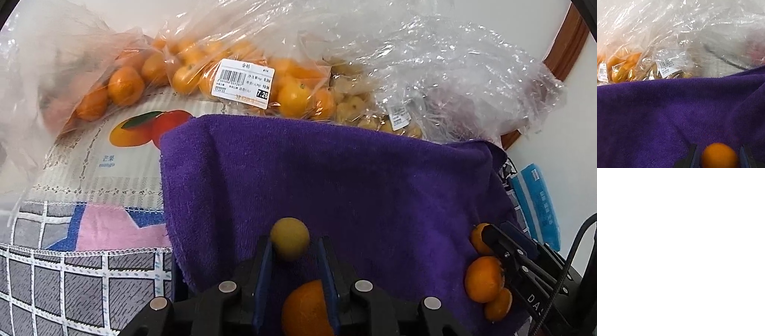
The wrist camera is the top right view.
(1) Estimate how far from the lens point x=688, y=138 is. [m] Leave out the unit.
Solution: 0.152
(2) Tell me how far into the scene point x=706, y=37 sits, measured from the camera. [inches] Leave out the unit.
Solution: 7.3
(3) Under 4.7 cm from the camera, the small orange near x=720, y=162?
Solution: no
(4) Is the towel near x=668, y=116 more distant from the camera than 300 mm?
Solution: no
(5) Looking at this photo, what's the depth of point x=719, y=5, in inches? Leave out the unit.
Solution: 6.2
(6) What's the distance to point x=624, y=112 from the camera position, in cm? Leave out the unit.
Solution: 20.6
